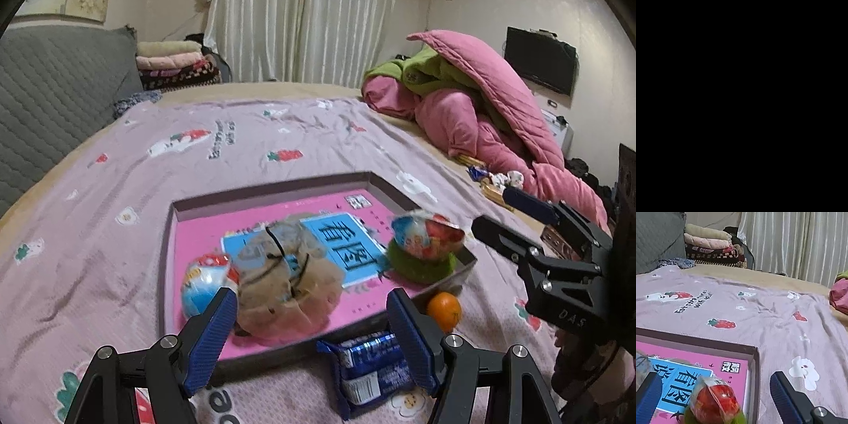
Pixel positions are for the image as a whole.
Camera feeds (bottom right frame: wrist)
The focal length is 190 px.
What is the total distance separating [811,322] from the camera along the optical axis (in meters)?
0.61

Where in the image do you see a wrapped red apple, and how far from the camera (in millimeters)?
[716, 402], 156 millimeters

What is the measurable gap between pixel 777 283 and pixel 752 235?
1.67 m

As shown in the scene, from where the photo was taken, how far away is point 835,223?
2.34m

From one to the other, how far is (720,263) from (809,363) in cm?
176.5

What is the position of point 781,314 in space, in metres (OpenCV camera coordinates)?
(0.139, -0.012, 0.640)

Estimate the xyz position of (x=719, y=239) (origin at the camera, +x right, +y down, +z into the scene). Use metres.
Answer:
(-0.228, -0.847, 1.884)

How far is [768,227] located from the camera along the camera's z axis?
254.6 cm

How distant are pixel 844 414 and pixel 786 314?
445mm

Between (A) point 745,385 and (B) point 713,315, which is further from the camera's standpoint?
(B) point 713,315

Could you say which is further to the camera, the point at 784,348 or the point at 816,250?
the point at 816,250

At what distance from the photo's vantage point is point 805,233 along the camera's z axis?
8.128 feet

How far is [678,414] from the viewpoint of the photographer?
20.3 cm

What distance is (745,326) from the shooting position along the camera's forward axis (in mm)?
527

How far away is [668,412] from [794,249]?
2.78 metres

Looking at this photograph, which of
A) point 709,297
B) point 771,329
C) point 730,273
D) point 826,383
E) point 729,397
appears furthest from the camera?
point 730,273

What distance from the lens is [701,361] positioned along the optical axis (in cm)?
33.3

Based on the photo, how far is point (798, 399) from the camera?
0.09m
